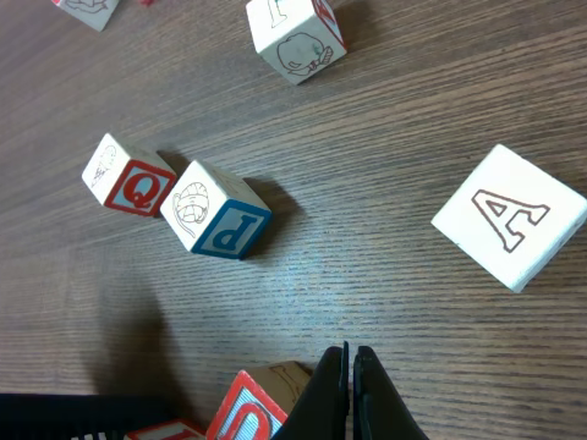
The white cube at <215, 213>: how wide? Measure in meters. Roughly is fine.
~0.04 meters
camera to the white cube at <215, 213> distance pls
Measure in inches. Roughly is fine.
~6 inches
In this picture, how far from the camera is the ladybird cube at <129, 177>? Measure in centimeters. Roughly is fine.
~20 centimeters
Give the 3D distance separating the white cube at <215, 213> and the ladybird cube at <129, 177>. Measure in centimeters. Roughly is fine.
~7 centimeters
